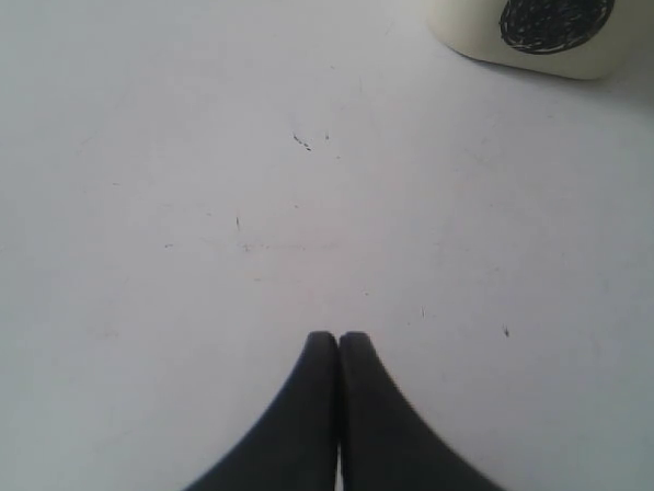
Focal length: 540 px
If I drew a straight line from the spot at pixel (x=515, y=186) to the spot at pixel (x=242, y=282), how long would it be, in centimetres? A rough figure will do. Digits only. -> 20
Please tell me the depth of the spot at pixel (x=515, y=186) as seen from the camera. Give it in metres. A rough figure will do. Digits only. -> 0.36
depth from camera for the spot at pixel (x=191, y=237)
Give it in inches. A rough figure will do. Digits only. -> 11
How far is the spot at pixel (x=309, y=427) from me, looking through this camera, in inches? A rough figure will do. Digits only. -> 3
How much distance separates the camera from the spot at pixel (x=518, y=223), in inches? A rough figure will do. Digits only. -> 13
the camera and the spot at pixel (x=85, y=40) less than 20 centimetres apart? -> Nope.
